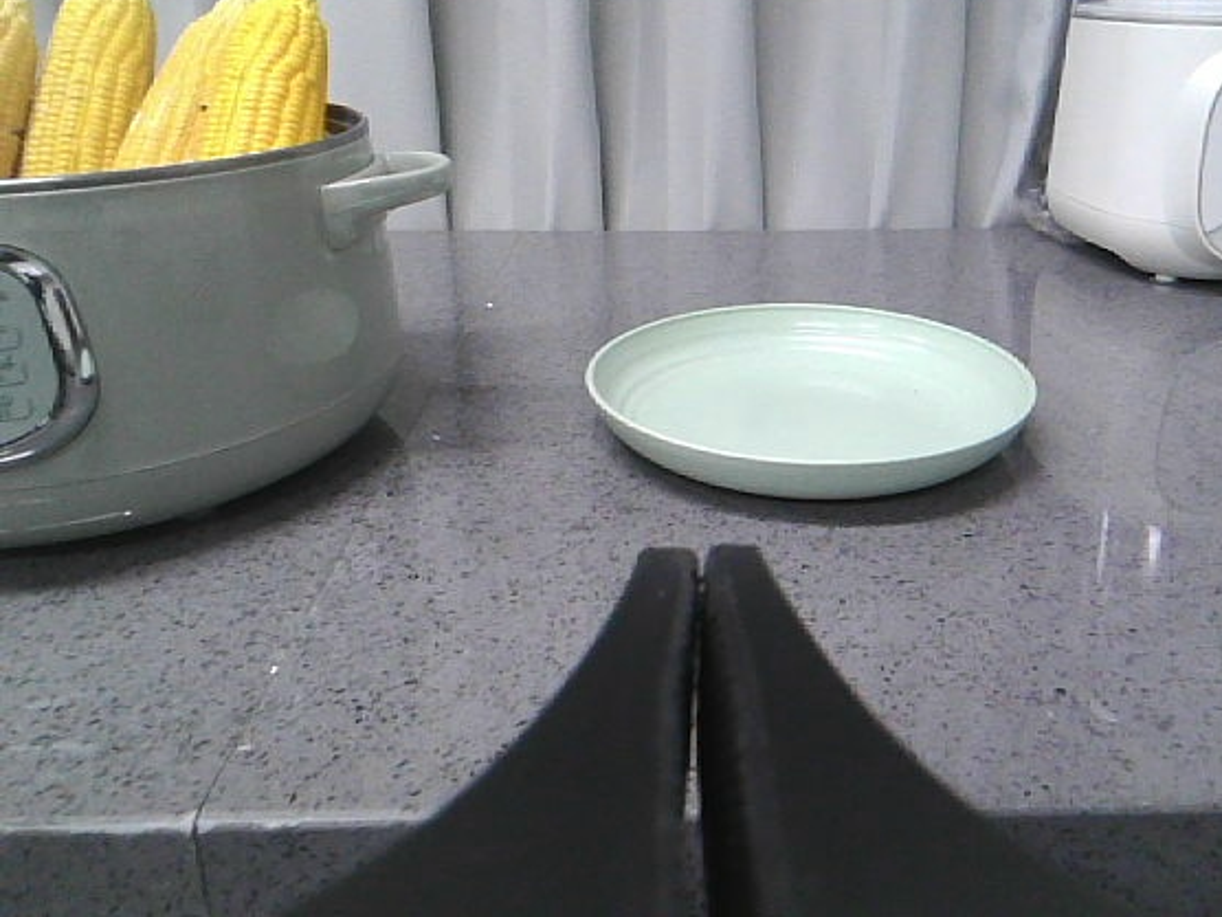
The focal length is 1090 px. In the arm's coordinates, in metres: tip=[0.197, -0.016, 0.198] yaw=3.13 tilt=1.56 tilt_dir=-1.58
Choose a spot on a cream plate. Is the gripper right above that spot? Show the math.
Cream plate: at (798, 401)
Spot straight below the gripper: below the picture
Error right in the picture ≈ 0.047 m
Error up in the picture ≈ 0.369 m
Picture right, in the arm's axes = (cos(yaw), sin(yaw)) = (cos(3.13), sin(3.13)) = (-1.000, 0.012)
Picture up, in the arm's axes = (-sin(yaw), cos(yaw)) = (-0.012, -1.000)
Move = error right * picture right + error up * picture up = 0.047 * (-1.000, 0.012) + 0.369 * (-0.012, -1.000) = (-0.051, -0.368) m
Goal = tip + move = (0.197, -0.016) + (-0.051, -0.368) = (0.146, -0.384) m
Length of the move = sqrt((-0.051)^2 + (-0.368)^2) = 0.372 m
Lined up (within 0.02 m)? 0.372 >= 0.02, so no
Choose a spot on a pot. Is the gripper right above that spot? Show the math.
Pot: at (203, 324)
Spot straight below the gripper: below the picture
Error right in the picture ≈ -0.170 m
Error up in the picture ≈ 0.254 m
Picture right, in the arm's axes = (cos(yaw), sin(yaw)) = (cos(3.13), sin(3.13)) = (-1.000, 0.012)
Picture up, in the arm's axes = (-sin(yaw), cos(yaw)) = (-0.012, -1.000)
Move = error right * picture right + error up * picture up = -0.170 * (-1.000, 0.012) + 0.254 * (-0.012, -1.000) = (0.167, -0.256) m
Goal = tip + move = (0.197, -0.016) + (0.167, -0.256) = (0.364, -0.272) m
Length of the move = sqrt(0.167^2 + (-0.256)^2) = 0.306 m
Lined up (within 0.02 m)? 0.306 >= 0.02, so no
